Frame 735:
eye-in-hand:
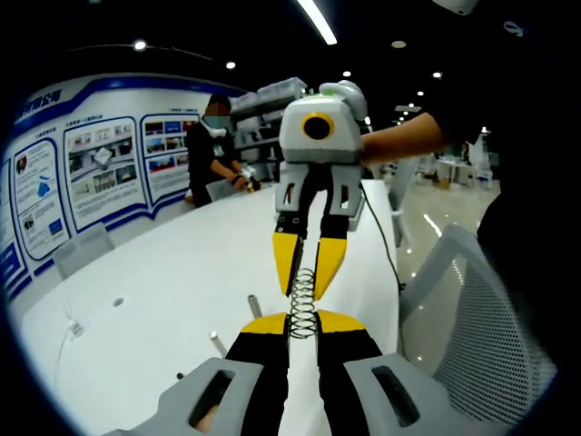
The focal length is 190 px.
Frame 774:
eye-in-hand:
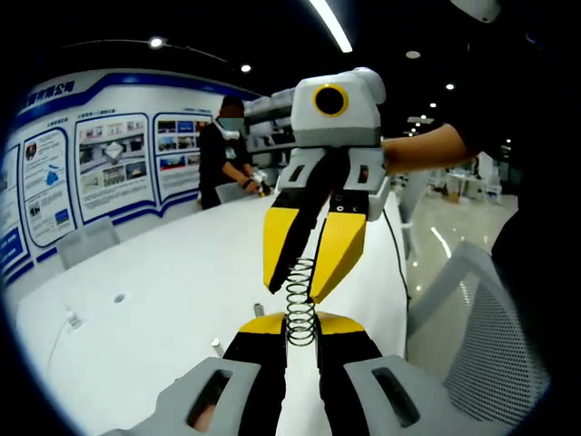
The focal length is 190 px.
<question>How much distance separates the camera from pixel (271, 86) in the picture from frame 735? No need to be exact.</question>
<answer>Depth: 2.1 meters.</answer>
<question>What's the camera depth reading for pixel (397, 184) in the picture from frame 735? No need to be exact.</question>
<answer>Around 1.1 meters.</answer>
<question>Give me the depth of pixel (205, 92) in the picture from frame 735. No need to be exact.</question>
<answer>2.2 meters or so.</answer>
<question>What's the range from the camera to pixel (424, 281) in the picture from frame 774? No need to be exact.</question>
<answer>Maybe 1.4 meters.</answer>
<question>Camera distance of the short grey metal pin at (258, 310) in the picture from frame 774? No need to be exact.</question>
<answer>The short grey metal pin at (258, 310) in the picture from frame 774 sits about 0.3 meters away.</answer>
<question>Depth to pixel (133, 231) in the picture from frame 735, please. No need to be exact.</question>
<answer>The depth is 1.6 meters.</answer>
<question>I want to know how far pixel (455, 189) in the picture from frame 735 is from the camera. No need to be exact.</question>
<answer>3.6 meters or so.</answer>
